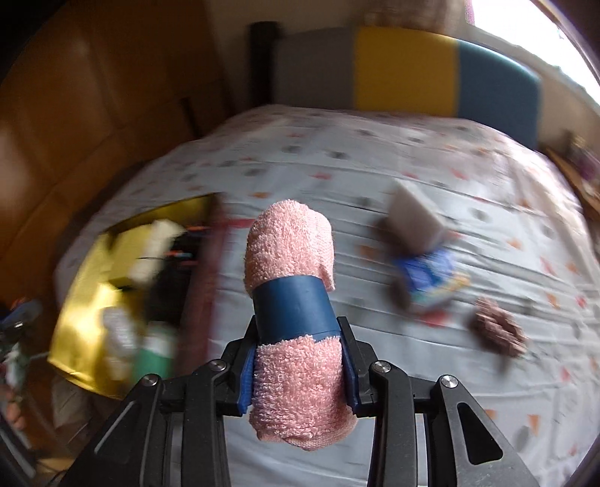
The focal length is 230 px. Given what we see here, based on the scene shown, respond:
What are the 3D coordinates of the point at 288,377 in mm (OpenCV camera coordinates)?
(-4, 42, 76)

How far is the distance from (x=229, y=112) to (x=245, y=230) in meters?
1.31

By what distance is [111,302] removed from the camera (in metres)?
0.25

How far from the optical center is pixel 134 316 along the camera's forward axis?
246 millimetres

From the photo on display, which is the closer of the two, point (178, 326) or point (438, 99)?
point (178, 326)

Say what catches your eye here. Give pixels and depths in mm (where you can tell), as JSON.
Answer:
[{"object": "blue band", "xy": [293, 307]}, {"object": "grey box", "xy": [413, 221], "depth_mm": 240}, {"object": "bed", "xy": [375, 180], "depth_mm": 354}]

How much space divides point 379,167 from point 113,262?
487 mm

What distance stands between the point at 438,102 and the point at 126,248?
95.2 cm

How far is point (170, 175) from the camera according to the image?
0.50 m

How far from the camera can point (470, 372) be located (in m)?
0.16

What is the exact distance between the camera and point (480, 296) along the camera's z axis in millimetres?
205

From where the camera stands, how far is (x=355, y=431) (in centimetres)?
15.0

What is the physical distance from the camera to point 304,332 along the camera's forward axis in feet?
0.28

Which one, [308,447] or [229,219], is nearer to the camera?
[308,447]

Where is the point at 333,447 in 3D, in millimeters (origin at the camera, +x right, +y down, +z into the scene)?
(29, 154, 143)

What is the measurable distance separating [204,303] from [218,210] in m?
0.12

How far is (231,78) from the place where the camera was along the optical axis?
105.1 cm

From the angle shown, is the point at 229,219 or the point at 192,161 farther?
the point at 192,161
